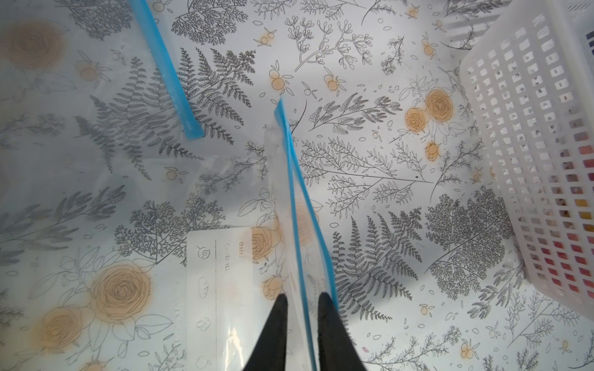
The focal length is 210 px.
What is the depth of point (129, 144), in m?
0.170
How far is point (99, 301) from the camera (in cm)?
15.5
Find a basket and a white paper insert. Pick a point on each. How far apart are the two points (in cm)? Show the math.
Basket: pixel (527, 79), depth ≈ 18.8 cm
White paper insert: pixel (219, 299), depth ≈ 17.4 cm
Gap across the image ≈ 32.5 cm
Depth gap = 18.8 − 17.4 = 1.4 cm
Total distance = √(gap across the image² + depth gap²) = √(32.5² + 1.4²) = 32.5 cm
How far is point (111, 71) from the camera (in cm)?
17.2
